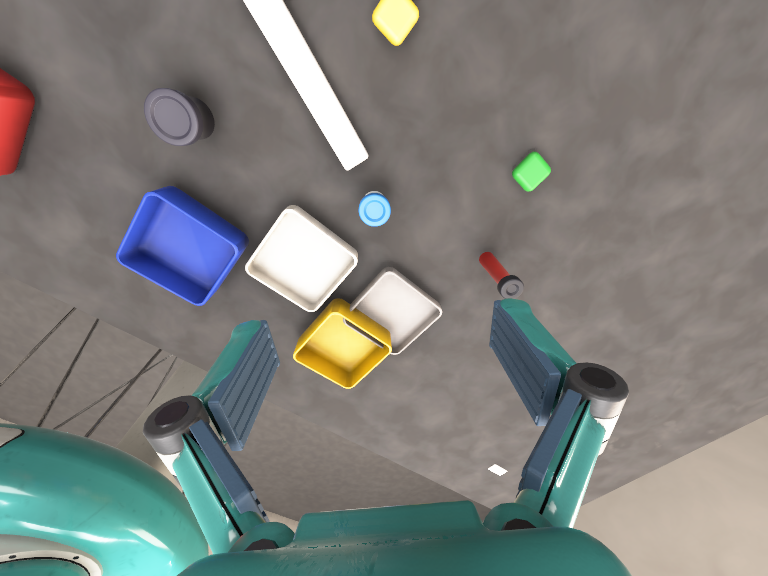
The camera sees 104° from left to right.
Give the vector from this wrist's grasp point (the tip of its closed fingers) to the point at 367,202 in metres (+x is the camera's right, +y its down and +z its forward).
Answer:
(-0.015, -0.099, 0.145)

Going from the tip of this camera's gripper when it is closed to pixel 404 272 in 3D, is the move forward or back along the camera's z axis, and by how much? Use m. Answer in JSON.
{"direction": "forward", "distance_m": 0.220}

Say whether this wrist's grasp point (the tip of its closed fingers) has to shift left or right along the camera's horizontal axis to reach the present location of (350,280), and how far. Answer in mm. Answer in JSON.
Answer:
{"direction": "left", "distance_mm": 39}

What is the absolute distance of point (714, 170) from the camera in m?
0.312

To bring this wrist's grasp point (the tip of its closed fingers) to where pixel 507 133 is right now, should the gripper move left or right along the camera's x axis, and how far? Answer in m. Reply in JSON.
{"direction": "right", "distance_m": 0.118}

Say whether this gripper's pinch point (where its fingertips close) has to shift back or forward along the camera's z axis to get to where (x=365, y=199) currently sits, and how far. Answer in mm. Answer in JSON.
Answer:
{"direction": "forward", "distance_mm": 144}

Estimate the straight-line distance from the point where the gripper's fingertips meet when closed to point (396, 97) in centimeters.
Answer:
23.4

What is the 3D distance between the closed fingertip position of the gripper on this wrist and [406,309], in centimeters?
24.0

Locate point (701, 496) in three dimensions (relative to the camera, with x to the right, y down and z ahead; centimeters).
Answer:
(174.8, 114.8, 166.6)

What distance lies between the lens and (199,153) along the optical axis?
28.6 centimetres

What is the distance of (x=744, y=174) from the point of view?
0.315m

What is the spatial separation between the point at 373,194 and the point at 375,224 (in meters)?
0.028

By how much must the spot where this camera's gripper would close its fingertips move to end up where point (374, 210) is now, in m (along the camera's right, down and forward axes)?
(-0.008, -0.093, 0.151)

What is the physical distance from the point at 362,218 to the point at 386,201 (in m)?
0.028

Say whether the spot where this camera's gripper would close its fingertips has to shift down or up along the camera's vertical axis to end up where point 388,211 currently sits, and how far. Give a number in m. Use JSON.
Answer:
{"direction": "up", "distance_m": 0.091}

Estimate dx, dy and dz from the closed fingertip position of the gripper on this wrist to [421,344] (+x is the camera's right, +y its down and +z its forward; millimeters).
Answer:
(51, 57, 272)

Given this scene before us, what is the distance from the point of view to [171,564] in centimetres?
42.7

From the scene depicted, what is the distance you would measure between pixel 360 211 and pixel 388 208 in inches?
1.04

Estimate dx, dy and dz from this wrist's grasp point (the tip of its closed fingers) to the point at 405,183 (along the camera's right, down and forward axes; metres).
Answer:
(0.022, -0.125, 0.171)

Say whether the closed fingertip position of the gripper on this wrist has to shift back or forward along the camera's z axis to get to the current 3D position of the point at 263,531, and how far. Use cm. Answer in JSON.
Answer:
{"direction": "back", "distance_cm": 7.5}
